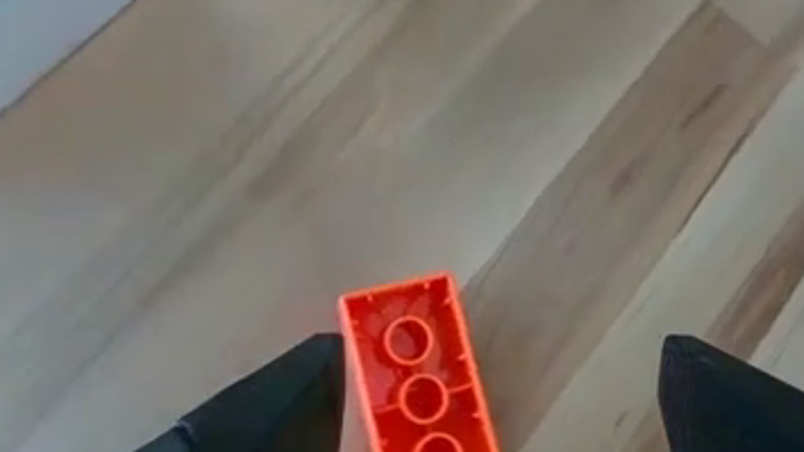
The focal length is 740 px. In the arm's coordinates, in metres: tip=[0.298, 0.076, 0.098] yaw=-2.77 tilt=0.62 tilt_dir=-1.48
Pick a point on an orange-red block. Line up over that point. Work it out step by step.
Orange-red block: at (423, 405)
Going straight down, the gripper lands at: (421, 399)
Gap right in the image ≈ 0.000 m
Gap up in the image ≈ -0.002 m
Image right, in the arm's axes = (cos(yaw), sin(yaw)) = (cos(-2.77), sin(-2.77)) = (-0.932, -0.363)
Image up, in the arm's axes = (-sin(yaw), cos(yaw)) = (0.363, -0.932)
Move = gap right × image right + gap up × image up = 0.000 × (-0.932, -0.363) + (-0.002) × (0.363, -0.932) = (-0.001, 0.002) m
New position = tip + move = (0.298, 0.076) + (-0.001, 0.002) = (0.297, 0.078) m
Distance to move = √((-0.001)² + 0.002²) = 0.002 m
Lined up before moving (within 0.02 m)? 0.002 < 0.02, so yes
